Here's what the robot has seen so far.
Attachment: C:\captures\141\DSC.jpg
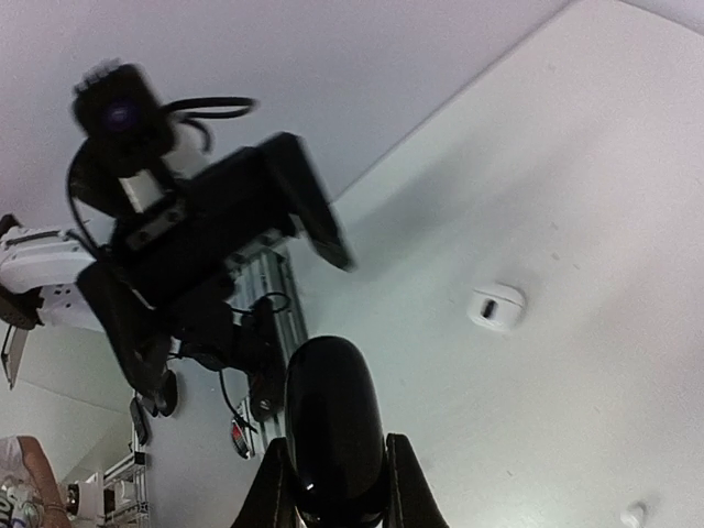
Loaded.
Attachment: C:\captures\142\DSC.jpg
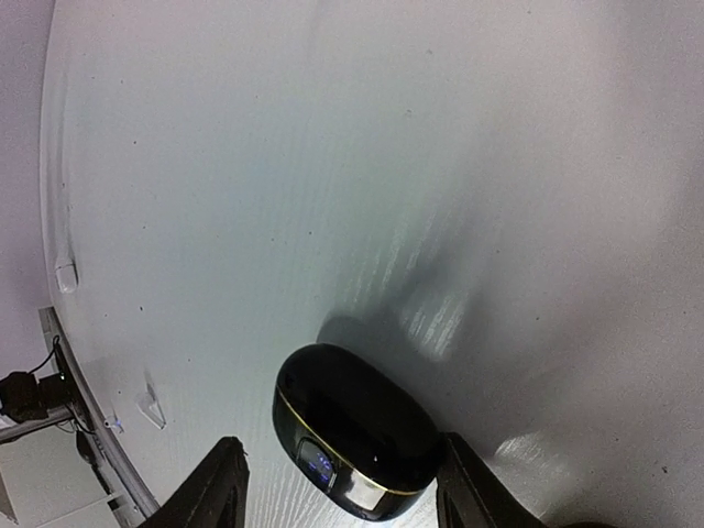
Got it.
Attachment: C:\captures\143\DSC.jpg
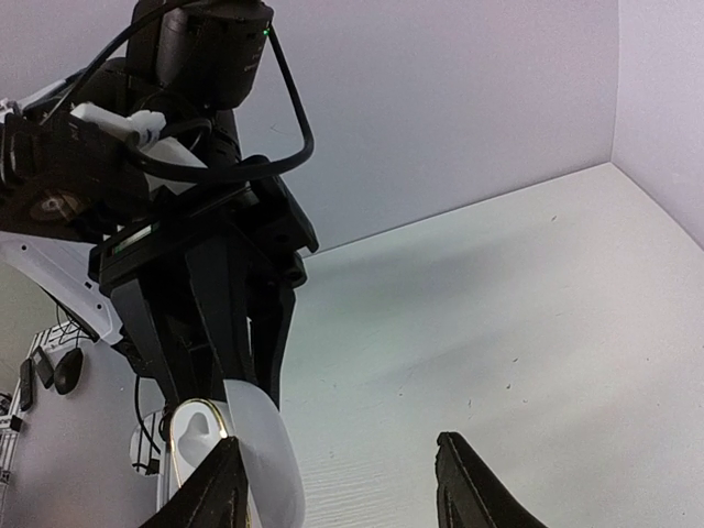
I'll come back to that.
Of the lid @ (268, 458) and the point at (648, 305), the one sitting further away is the point at (648, 305).
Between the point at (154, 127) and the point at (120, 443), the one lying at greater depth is the point at (120, 443).
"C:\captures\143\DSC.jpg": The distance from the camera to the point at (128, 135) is 10.4 cm.
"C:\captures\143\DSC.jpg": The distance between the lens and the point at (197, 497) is 6.4 cm.
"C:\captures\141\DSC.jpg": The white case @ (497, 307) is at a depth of 34.0 cm.
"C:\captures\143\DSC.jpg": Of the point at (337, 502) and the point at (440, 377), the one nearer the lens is the point at (337, 502).
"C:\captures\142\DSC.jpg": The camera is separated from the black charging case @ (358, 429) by 8.6 cm.
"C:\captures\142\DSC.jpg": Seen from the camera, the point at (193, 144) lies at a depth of 14.7 cm.
